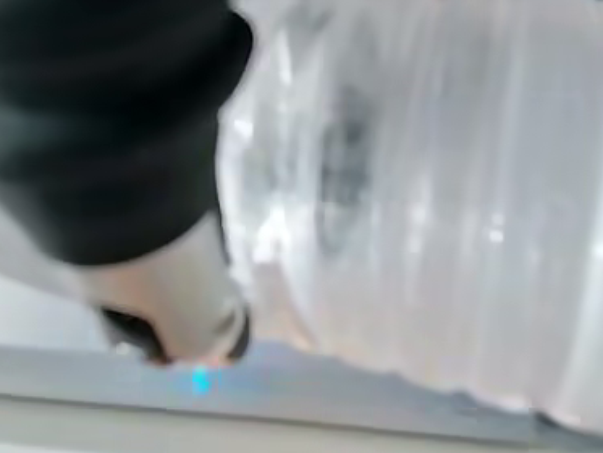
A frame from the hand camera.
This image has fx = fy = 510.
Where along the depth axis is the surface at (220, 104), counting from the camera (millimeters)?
66
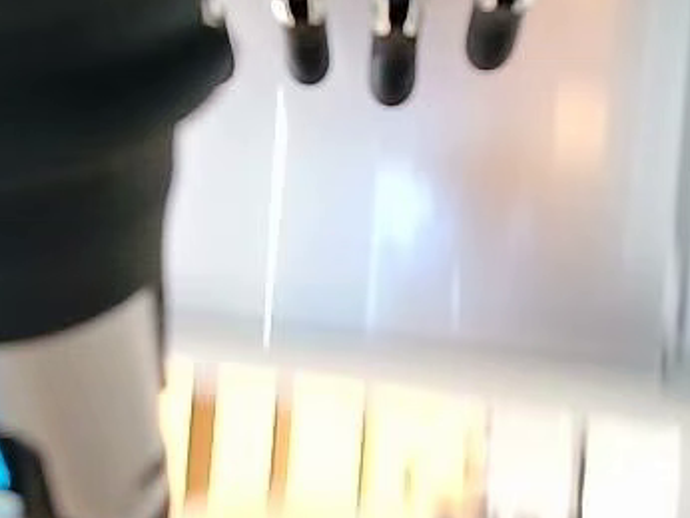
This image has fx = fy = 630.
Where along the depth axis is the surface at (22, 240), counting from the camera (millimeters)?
63
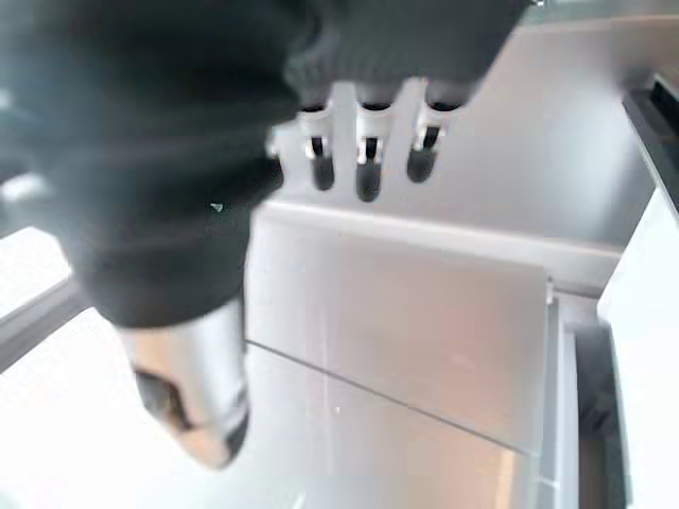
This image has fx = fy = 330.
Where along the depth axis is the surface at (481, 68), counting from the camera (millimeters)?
75
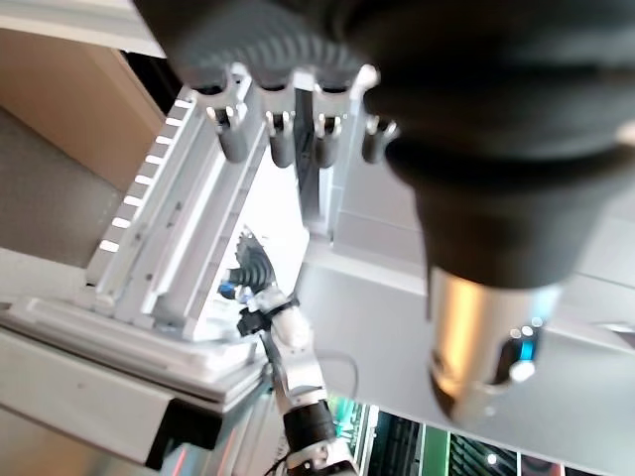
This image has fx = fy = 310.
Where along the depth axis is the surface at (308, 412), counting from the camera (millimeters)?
378
